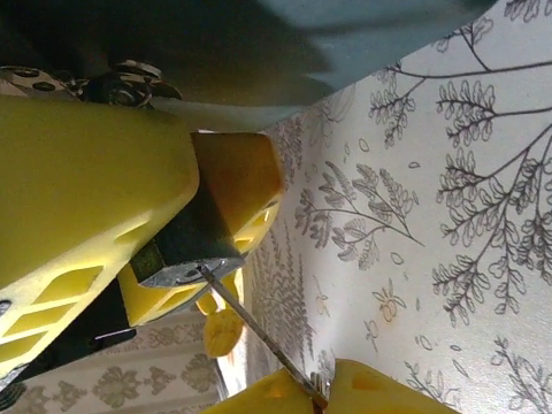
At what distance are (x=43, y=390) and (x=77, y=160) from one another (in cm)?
76.9

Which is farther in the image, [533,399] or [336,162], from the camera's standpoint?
[336,162]

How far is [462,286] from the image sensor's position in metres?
0.094

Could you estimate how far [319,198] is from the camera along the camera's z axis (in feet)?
0.598

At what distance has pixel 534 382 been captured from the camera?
7.6 centimetres

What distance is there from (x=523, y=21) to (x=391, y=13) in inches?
0.94

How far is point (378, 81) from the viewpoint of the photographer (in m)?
0.125

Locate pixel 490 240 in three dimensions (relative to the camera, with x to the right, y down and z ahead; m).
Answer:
(0.042, 0.007, 0.085)

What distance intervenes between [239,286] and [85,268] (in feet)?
1.020

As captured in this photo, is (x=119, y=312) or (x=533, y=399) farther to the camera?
(x=119, y=312)

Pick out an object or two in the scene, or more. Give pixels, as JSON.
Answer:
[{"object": "key", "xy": [257, 328]}]

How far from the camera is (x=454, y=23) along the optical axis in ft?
0.287

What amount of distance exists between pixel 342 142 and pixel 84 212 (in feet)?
0.328

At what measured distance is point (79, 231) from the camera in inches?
2.87

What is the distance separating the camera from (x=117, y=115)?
0.258 ft

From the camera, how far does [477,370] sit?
0.091 metres

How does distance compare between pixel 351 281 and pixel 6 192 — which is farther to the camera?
pixel 351 281

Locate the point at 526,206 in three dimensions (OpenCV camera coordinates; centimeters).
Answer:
(4.4, 0.0, 7.6)
